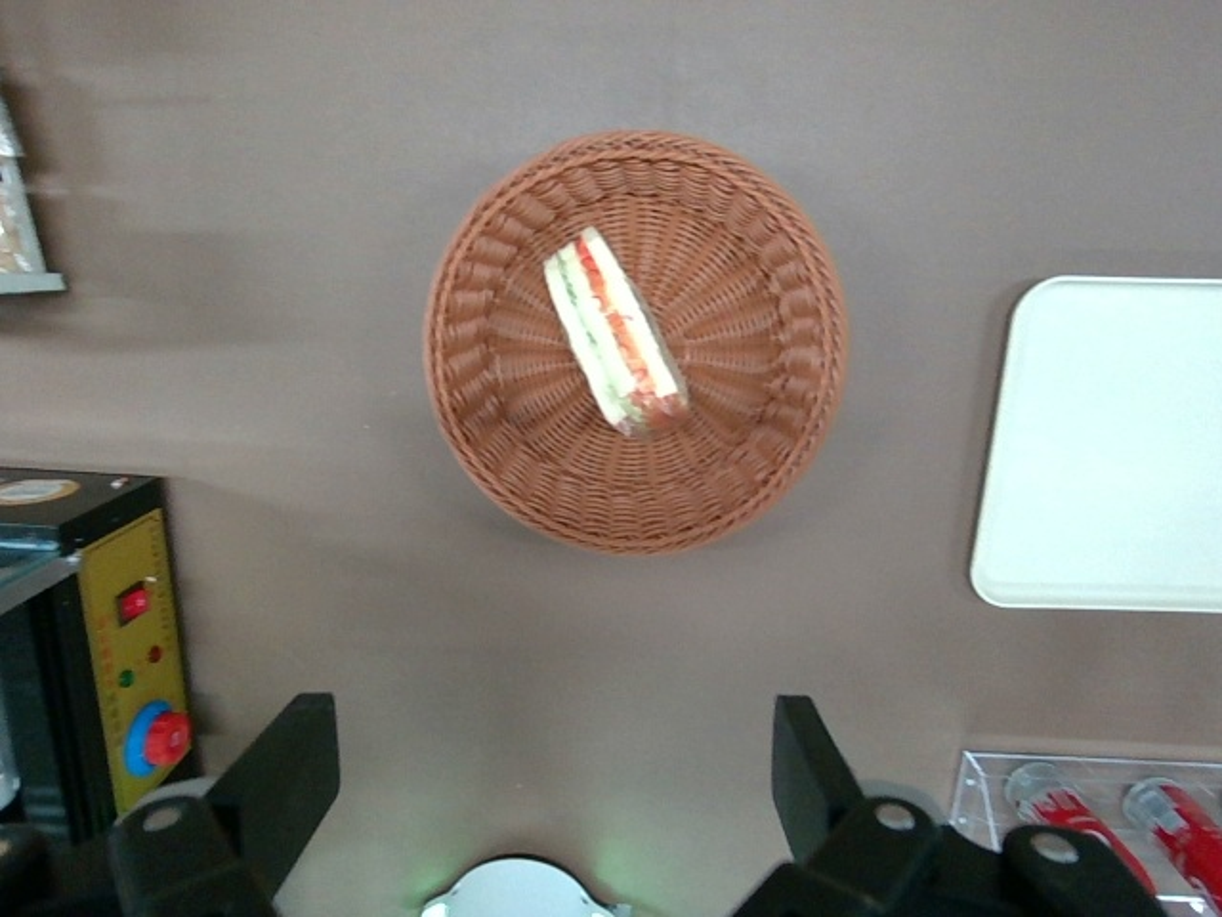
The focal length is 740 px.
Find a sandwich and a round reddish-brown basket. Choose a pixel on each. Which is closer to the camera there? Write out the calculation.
Sandwich: pixel (615, 333), depth ~ 46.8 cm
Round reddish-brown basket: pixel (485, 409), depth ~ 55.8 cm
Comparison: 46.8 < 55.8
Closer to the camera: sandwich
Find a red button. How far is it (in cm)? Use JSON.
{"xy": [134, 604], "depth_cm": 58.9}
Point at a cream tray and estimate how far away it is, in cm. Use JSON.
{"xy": [1119, 442], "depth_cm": 57.6}
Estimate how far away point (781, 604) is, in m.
0.624
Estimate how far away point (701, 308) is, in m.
0.543
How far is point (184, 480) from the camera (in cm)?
60.8
